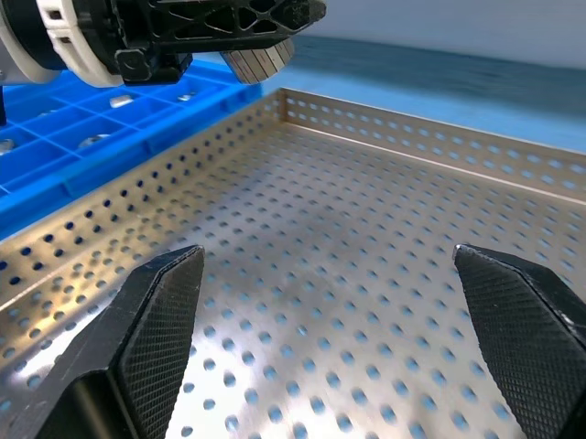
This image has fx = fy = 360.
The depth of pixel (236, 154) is 360mm.
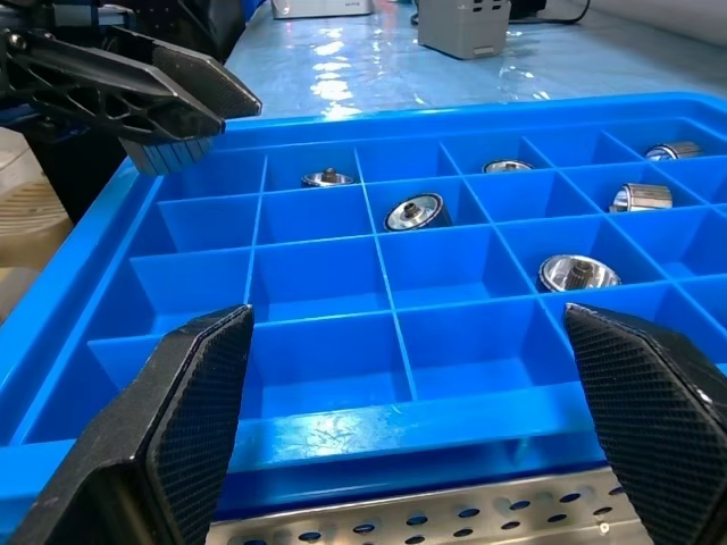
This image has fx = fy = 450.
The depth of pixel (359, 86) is 528mm.
